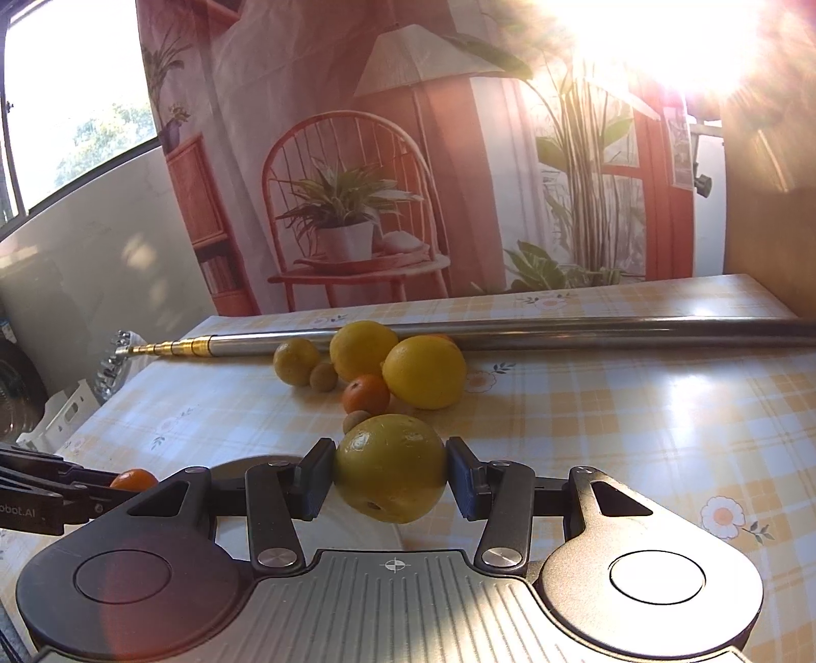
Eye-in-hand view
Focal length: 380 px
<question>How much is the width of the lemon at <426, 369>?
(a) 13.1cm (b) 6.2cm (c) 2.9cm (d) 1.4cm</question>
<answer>(b) 6.2cm</answer>
